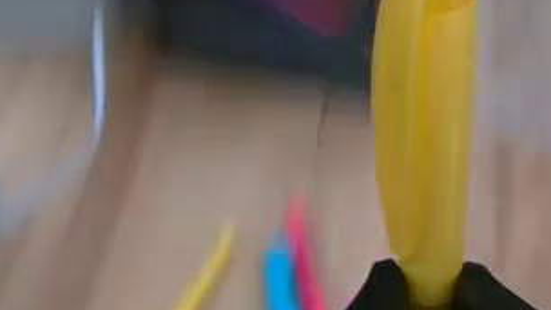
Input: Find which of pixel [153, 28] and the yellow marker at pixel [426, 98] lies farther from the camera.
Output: Pixel [153, 28] is further away.
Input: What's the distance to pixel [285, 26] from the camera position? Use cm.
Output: 37.8 cm or so.
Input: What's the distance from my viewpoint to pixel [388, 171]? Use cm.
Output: Roughly 9.7 cm.
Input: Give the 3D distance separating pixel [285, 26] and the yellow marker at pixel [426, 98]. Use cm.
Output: roughly 29.7 cm
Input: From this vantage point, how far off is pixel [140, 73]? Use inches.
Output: 17.3 in from the camera.
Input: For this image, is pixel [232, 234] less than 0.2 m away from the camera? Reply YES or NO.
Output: NO.
